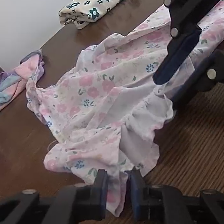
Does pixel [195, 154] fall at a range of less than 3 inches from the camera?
no

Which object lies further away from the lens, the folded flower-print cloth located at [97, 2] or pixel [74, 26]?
pixel [74, 26]

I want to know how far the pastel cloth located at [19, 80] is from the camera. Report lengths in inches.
roughly 19.3 inches

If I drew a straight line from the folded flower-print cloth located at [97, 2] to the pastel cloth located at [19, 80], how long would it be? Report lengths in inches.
roughly 9.8 inches

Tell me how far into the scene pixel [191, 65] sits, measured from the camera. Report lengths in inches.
roughly 7.9 inches

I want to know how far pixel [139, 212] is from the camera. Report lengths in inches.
roughly 3.9 inches

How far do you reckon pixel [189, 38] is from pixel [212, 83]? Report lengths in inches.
roughly 1.5 inches

